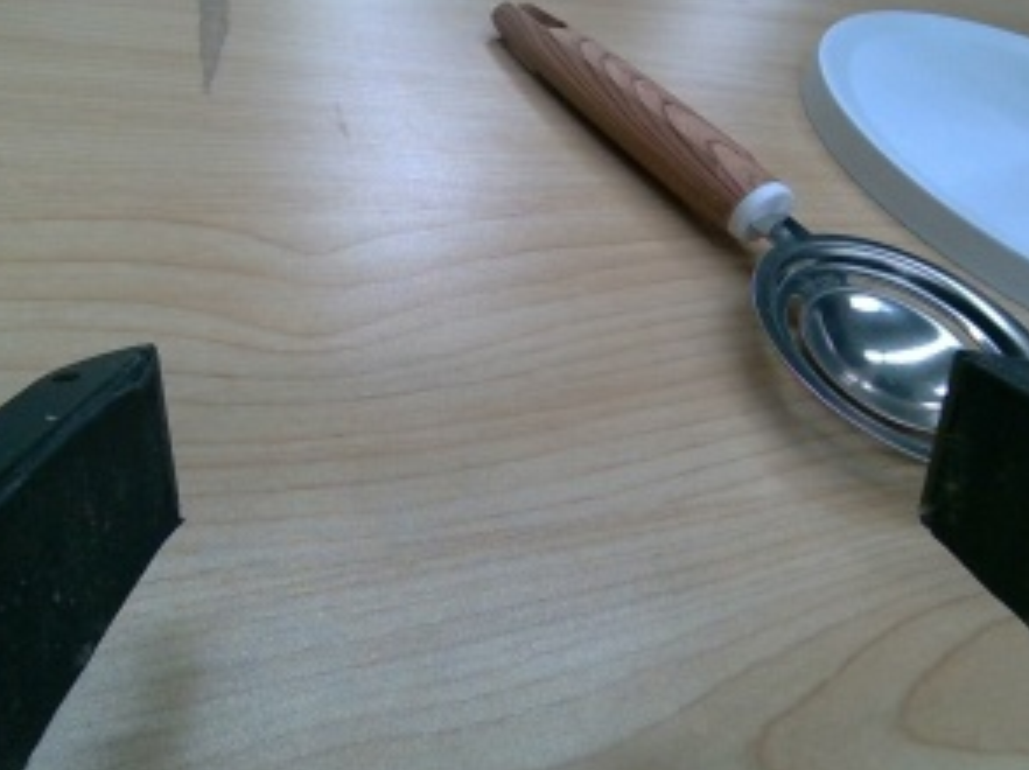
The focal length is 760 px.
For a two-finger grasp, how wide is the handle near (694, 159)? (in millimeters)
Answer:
19 mm.
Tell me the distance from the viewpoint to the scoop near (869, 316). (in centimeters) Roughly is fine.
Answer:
18 cm.
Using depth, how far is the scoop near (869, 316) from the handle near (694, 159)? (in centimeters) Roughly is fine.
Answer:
6 cm.
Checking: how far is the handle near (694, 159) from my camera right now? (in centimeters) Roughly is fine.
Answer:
20 cm.
